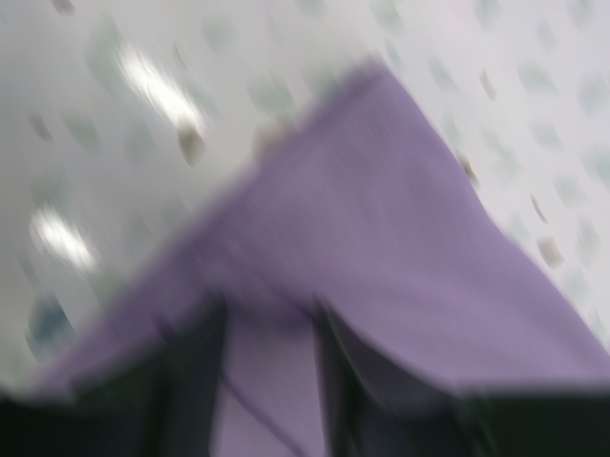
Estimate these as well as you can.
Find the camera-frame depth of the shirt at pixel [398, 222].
about 17.3cm

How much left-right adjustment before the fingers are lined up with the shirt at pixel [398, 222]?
5.5cm right

